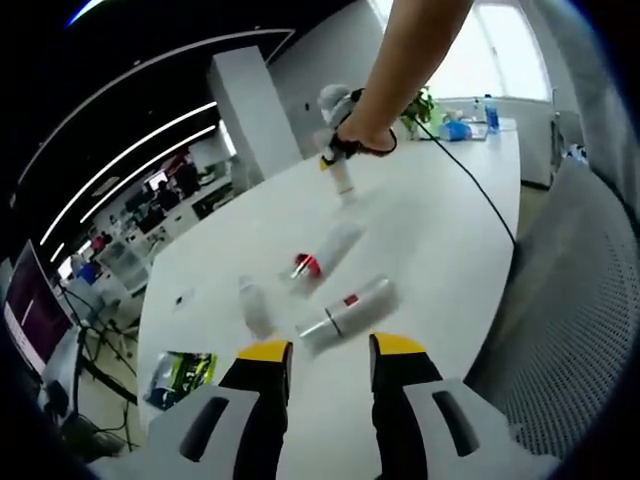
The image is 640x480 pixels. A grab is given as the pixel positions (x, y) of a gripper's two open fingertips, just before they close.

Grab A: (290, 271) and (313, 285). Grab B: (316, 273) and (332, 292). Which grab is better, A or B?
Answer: A

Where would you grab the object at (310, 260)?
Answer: [[285, 283], [330, 263]]

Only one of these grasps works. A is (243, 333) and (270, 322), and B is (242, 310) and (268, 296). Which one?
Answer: B

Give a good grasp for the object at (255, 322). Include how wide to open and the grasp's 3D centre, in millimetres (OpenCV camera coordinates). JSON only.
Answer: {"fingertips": [[240, 311], [268, 289]], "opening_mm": 58, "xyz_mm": [-109, 96, 314]}

